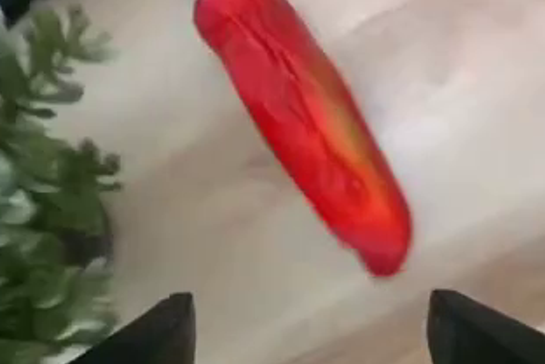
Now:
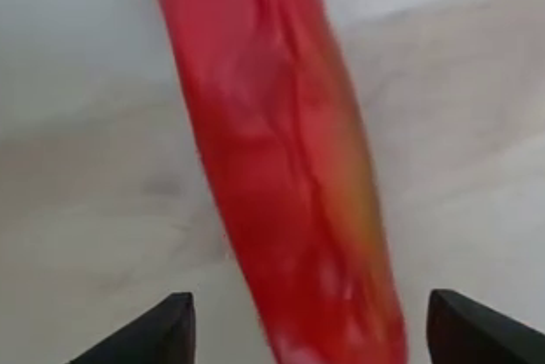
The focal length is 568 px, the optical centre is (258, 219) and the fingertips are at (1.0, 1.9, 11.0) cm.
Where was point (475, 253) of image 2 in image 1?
[442, 149]
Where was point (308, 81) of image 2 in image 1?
[303, 85]
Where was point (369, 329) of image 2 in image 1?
[379, 208]
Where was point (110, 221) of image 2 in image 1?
[230, 190]
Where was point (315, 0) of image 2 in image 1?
[306, 38]
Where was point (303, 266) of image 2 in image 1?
[331, 182]
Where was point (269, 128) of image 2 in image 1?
[292, 115]
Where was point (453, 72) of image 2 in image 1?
[399, 49]
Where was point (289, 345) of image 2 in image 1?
[337, 226]
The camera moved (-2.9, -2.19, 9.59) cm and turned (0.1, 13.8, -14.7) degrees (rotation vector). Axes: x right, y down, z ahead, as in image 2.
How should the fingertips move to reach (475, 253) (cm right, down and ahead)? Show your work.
In image 1: (442, 149)
Lens distortion: small
Without the rotation = (442, 149) rotated by (-0.1, -13.8, 14.7) degrees = (311, 183)
Parallax in x = 311 - 475 = -164 px
Pixels from centre = 311 - 258 = 53 px
Depth = (focal length · move right - pixels from centre · move ahead) / parallax = (568 · (-2.9) - 53 · 9.59) / (-164) = (-1647.2 - 508.27) / (-164) = -2155.47 / (-164) = 13.1 cm
Right of the camera = (x - centre x) · depth / focal length = (475 - 258) · 13.1 / 568 = 5.0 cm
Down from the camera = (y - centre y) · depth / focal length = (253 - 219) · 13.1 / 568 = 0.8 cm
Offset = (right, down, depth) - fingertips = (5.0, 0.8, 13.1) - (1.0, 1.9, 11.0) = (4.0, -1.1, 2.1) cm
Would the fingertips close on that exact spot? no
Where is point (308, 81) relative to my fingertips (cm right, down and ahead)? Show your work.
In image 1: (303, 85)
Lens distortion: small
Without the rotation = (303, 85) rotated by (-0.1, -13.8, 14.7) degrees = (200, 84)
Parallax in x = 200 - 308 = -108 px
Pixels from centre = 200 - 258 = -58 px
Depth = (focal length · move right - pixels from centre · move ahead) / parallax = (568 · (-2.9) - (-58) · 9.59) / (-108) = (-1647.2 - (-556.22)) / (-108) = -1090.98 / (-108) = 10.1 cm
Right of the camera = (x - centre x) · depth / focal length = (308 - 258) · 10.1 / 568 = 0.9 cm
Down from the camera = (y - centre y) · depth / focal length = (81 - 219) · 10.1 / 568 = -2.5 cm
Offset = (right, down, depth) - fingertips = (0.9, -2.5, 10.1) - (1.0, 1.9, 11.0) = (-0.1, -4.4, -0.9) cm
Would the fingertips close on that exact spot? no
